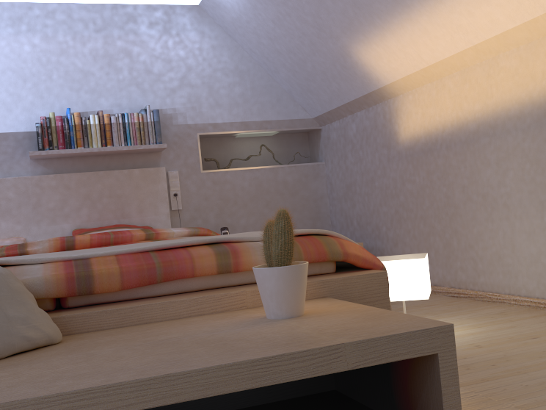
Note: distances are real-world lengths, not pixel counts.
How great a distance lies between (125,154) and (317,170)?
151cm

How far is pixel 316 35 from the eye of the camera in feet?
13.8

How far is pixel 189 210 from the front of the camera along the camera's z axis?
4882 millimetres

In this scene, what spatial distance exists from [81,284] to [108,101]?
3.17m

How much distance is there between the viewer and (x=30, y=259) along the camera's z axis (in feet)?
6.17

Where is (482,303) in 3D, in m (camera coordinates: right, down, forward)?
(1.09, 0.51, 3.36)

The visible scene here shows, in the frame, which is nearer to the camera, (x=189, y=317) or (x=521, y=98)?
(x=189, y=317)

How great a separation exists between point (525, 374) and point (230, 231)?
321 centimetres

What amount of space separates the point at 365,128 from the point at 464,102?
44.6 inches

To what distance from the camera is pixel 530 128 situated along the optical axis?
304 centimetres

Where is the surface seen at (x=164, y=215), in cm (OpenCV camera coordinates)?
(-78, 8, 472)

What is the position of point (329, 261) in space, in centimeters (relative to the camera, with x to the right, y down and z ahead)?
(18, 18, 209)

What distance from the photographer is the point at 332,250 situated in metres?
2.05

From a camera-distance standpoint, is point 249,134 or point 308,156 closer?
point 249,134

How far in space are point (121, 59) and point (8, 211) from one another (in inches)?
53.1

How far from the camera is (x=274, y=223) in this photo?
64.0 inches

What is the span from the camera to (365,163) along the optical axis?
4604 mm

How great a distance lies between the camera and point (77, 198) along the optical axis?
14.8 ft

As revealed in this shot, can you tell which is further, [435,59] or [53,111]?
[53,111]

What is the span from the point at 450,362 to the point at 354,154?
11.5 ft

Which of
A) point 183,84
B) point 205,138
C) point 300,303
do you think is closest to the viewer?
point 300,303

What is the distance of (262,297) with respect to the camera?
1.63 m

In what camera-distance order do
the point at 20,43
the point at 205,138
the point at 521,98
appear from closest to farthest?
the point at 521,98
the point at 20,43
the point at 205,138
